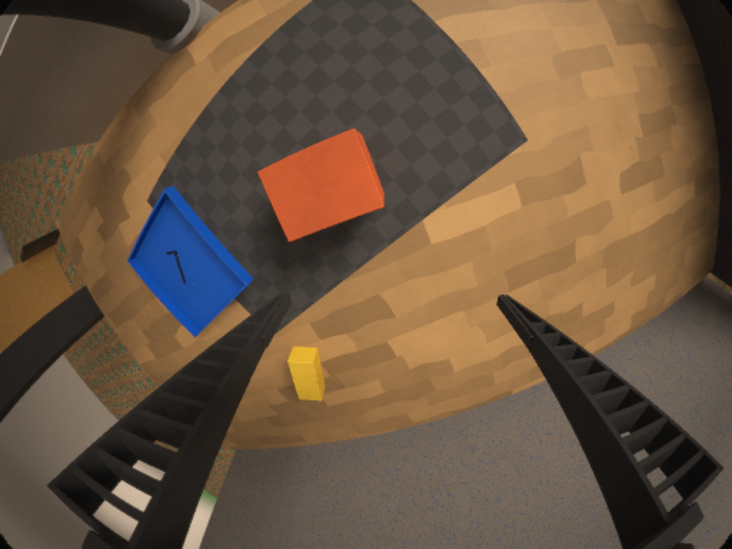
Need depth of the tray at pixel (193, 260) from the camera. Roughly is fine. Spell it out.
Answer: fourteen inches
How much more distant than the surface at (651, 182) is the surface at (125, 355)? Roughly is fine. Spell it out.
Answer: fifty-eight inches
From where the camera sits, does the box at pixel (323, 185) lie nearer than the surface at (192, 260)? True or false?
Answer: true
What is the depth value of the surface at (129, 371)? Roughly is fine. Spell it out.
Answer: seventy-two inches
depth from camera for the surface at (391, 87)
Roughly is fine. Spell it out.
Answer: ten inches
